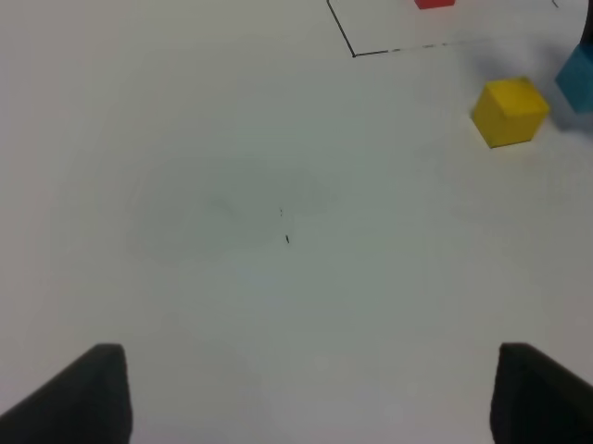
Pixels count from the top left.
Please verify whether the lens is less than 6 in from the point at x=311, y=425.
No
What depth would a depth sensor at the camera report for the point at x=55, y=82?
Approx. 19.1 in
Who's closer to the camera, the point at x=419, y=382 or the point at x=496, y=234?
The point at x=419, y=382
